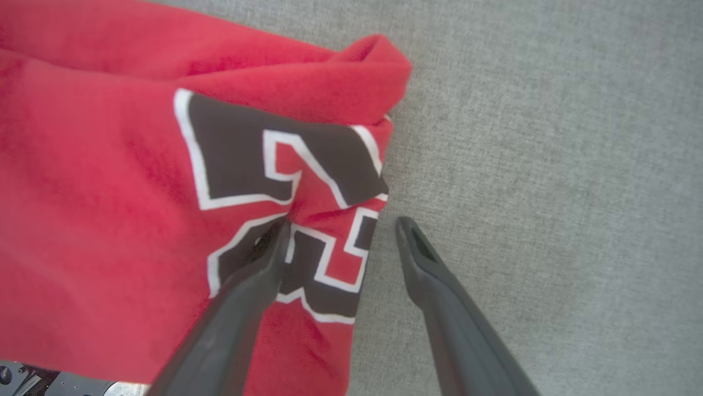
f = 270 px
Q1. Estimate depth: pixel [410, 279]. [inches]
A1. about 3.4in

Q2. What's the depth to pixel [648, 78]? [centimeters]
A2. about 9.8cm

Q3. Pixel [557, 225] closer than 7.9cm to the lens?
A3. nope

